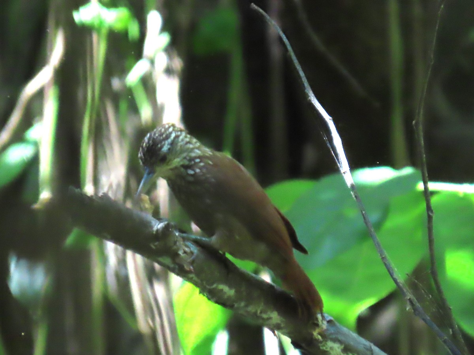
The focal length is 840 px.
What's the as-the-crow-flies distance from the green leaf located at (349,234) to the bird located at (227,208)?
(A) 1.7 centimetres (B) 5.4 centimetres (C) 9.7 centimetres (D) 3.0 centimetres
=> C
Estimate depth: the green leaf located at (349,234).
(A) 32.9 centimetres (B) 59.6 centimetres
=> B
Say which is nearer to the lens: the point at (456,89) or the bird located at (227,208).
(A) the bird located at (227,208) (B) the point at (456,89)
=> A
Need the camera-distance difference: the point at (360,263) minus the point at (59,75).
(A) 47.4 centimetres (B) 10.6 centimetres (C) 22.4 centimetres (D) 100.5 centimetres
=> B
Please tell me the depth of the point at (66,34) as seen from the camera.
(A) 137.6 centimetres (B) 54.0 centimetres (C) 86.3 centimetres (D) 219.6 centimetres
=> B
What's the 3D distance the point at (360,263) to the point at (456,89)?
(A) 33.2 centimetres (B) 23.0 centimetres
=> B
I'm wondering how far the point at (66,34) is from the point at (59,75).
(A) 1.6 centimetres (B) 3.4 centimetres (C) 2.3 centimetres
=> B
